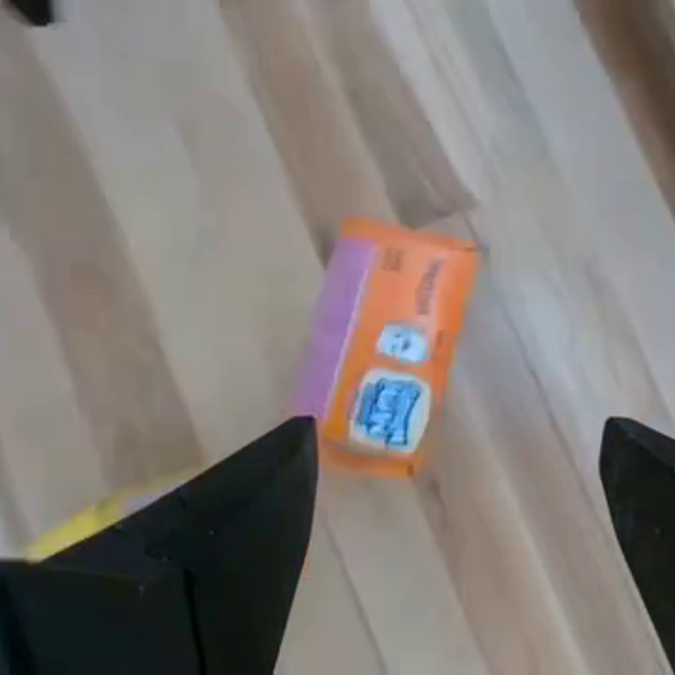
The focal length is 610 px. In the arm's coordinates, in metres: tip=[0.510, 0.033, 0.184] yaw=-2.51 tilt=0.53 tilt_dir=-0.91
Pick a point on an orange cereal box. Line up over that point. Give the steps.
Orange cereal box: at (389, 317)
Spot straight below the gripper: (431, 445)
Error right in the image ≈ -0.015 m
Error up in the image ≈ 0.035 m
Image right, in the arm's axes = (cos(yaw), sin(yaw)) = (cos(-2.51), sin(-2.51)) = (-0.807, -0.590)
Image up, in the arm's axes = (-sin(yaw), cos(yaw)) = (0.590, -0.807)
Move = error right · image right + error up · image up = -0.015 · (-0.807, -0.590) + 0.035 · (0.590, -0.807) = (0.033, -0.019) m
Goal = tip + move = (0.510, 0.033) + (0.033, -0.019) = (0.543, 0.014) m
Distance to move = √(0.033² + (-0.019)²) = 0.038 m
Lined up before the move (within 0.02 m)? 0.038 ≥ 0.02, so no
